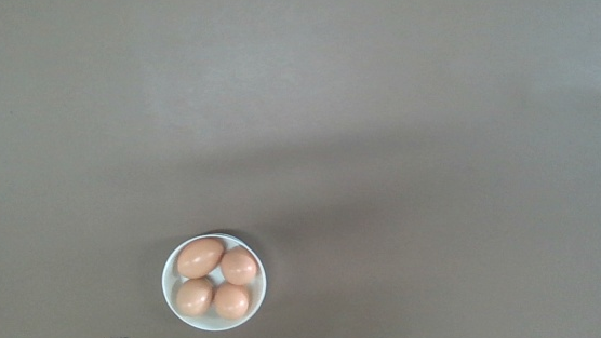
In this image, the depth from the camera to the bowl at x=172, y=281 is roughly 501 millimeters.
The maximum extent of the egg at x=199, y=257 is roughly 58 millimeters.
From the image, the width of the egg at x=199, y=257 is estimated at 40 millimeters.
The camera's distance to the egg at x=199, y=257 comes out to 486 millimeters.
